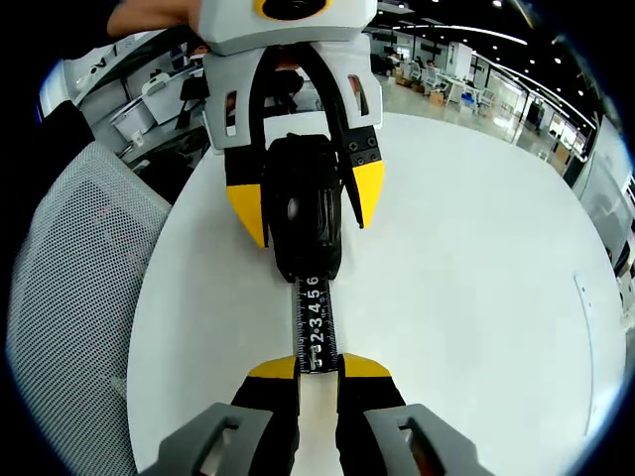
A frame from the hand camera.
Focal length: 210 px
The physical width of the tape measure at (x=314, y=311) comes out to 2.4 cm.
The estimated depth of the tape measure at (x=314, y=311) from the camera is 13.0 cm.
